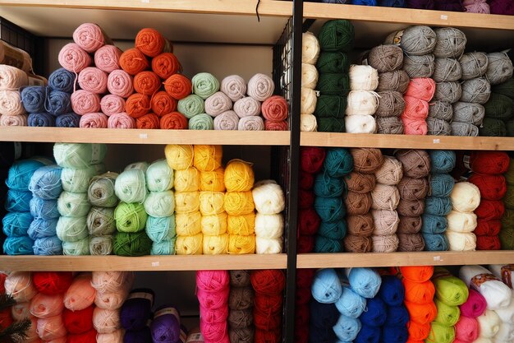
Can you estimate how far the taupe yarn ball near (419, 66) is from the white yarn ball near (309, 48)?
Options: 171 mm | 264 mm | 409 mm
264 mm
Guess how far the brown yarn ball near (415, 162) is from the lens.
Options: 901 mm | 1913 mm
901 mm
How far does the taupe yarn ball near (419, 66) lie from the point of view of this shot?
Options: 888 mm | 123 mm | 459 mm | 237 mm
888 mm
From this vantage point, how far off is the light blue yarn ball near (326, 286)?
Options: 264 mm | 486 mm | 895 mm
895 mm
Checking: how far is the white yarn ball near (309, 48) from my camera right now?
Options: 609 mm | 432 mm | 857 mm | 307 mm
857 mm
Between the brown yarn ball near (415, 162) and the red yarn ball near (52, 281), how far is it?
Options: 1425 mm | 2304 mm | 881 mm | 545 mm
881 mm
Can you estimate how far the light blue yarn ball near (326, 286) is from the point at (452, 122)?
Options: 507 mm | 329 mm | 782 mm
507 mm
